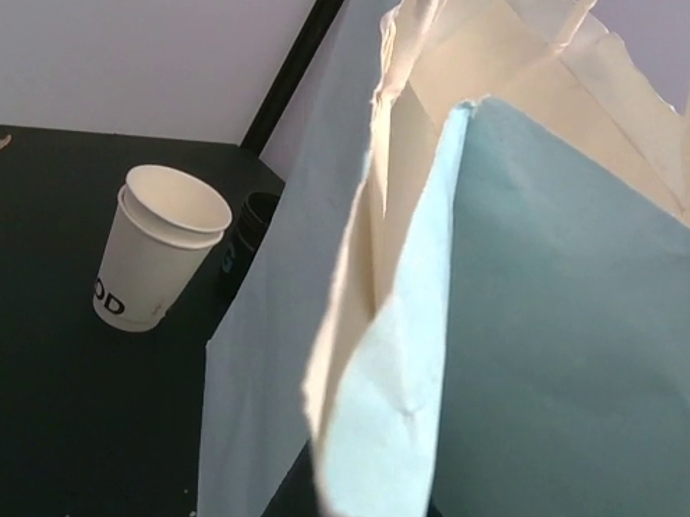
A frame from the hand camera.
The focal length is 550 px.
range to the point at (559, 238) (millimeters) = 90
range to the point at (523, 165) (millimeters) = 90
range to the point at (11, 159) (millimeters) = 575
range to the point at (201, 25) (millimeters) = 758
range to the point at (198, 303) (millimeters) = 554
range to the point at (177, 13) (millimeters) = 716
